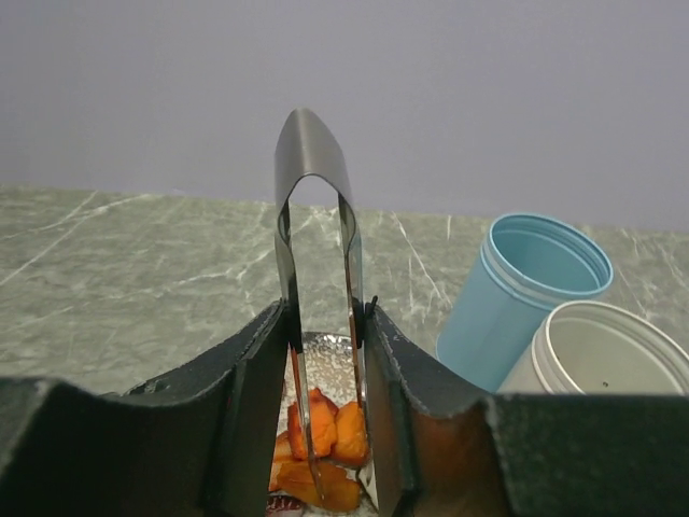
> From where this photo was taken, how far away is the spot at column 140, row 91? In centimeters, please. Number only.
50.5
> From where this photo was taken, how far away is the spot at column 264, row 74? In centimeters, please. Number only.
50.6
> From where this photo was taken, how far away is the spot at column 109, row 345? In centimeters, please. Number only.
39.8
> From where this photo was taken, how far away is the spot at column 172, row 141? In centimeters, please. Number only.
54.7
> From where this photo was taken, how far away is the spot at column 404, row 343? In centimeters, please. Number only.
10.4
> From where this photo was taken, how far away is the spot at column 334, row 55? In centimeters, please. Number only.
49.7
